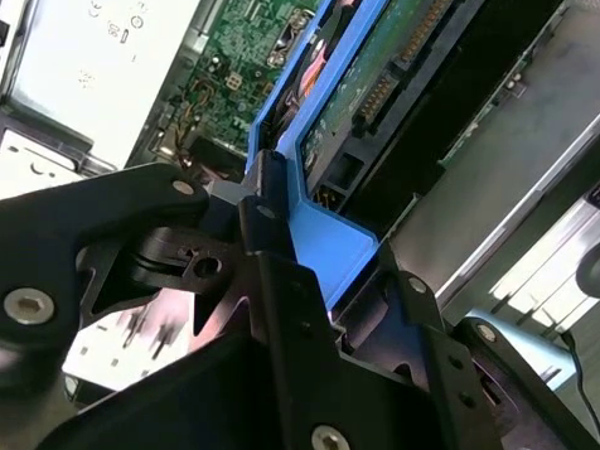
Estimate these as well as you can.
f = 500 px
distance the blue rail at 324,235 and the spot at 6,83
They're about 24.0 centimetres apart.
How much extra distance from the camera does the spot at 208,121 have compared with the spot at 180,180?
By about 33.2 centimetres.
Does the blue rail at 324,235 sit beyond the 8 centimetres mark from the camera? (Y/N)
Y
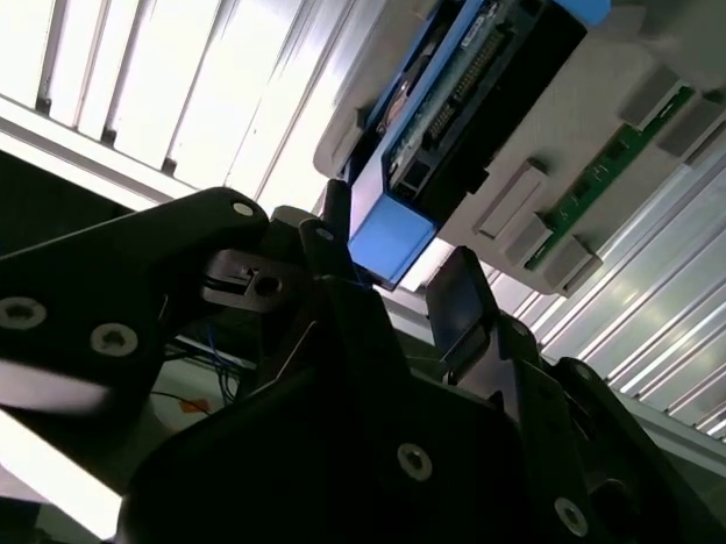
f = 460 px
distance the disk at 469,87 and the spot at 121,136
They're about 24.7 centimetres apart.
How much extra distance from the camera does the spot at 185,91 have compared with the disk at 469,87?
By about 14.6 centimetres.
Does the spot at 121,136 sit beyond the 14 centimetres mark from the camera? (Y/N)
Y
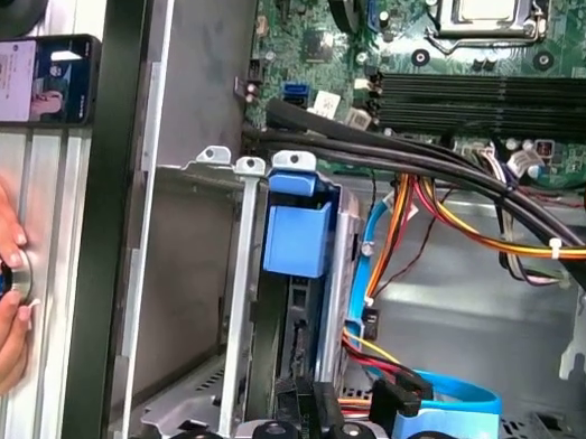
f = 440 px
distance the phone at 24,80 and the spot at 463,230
They're about 38.8 centimetres apart.
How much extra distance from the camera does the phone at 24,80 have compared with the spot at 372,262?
By about 11.3 centimetres.
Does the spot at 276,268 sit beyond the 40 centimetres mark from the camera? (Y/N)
N
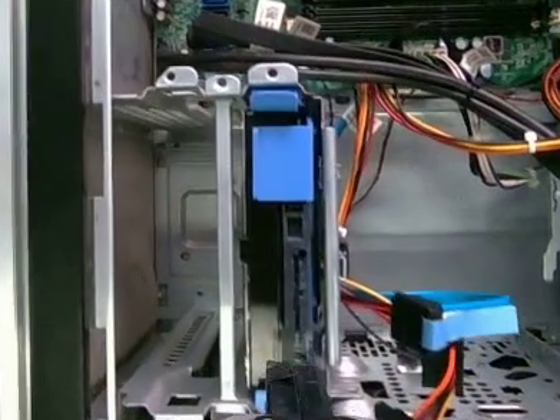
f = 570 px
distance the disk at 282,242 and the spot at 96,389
They're about 8.0 centimetres apart.
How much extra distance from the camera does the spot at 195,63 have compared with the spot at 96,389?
By about 8.8 centimetres.
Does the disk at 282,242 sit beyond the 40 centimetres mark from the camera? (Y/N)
N
